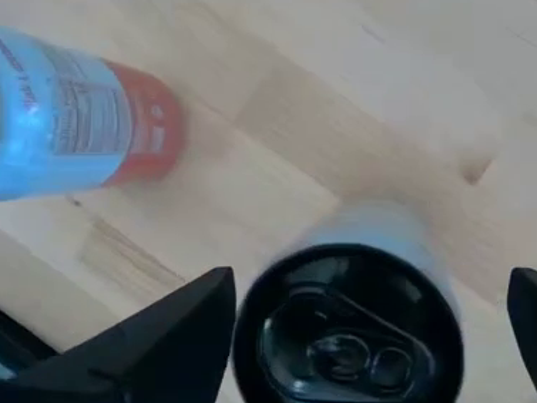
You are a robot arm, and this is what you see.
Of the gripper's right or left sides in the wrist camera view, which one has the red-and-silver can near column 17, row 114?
left
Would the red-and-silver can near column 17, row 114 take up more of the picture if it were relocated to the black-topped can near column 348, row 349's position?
yes
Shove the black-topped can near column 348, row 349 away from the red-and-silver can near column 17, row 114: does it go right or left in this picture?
right
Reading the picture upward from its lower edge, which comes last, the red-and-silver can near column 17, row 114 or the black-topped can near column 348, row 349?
the red-and-silver can
